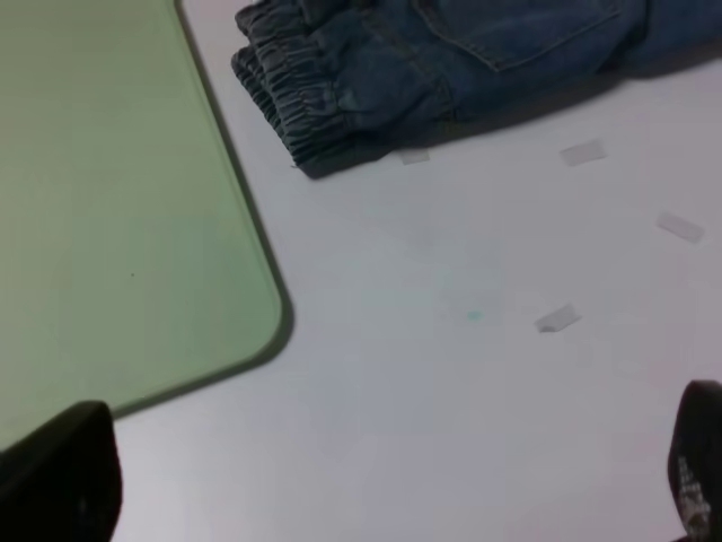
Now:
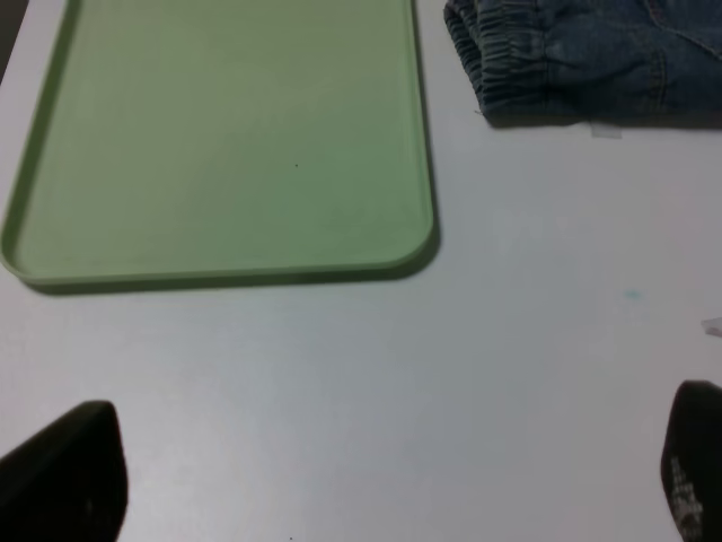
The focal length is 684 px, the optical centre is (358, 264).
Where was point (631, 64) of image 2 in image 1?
[420, 97]
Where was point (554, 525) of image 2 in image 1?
out of view
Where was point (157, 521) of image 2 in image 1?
out of view
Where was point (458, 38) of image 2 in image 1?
[254, 92]
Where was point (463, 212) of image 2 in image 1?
[306, 279]
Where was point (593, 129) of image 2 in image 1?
[403, 157]
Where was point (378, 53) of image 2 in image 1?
[176, 124]
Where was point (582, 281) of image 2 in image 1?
[430, 320]
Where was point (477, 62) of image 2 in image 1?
[277, 122]
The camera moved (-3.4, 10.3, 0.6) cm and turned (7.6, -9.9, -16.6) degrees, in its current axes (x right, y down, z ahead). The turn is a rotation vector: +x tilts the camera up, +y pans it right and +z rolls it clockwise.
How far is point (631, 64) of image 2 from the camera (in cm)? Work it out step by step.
Match in image 1: (420, 97)
Lens distortion: small
Corrected for the turn = (420, 97) rotated by (-7.6, 9.9, 16.6) degrees = (572, 227)
Disparity in y = 227 − 64 = 163 px
Pixels from centre = 227 − 264 = -37 px
Depth = (focal length × move down − pixels from centre × move ahead) ÷ disparity = (684 × 10.3 − (-37) × 0.6) ÷ 163 = (7045.2 − (-22.2)) ÷ 163 = 7067.4 ÷ 163 = 43.4 cm
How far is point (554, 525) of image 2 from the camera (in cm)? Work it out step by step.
Match in image 1: out of view, so can't triangulate
Estimated depth ≈ 32.6 cm
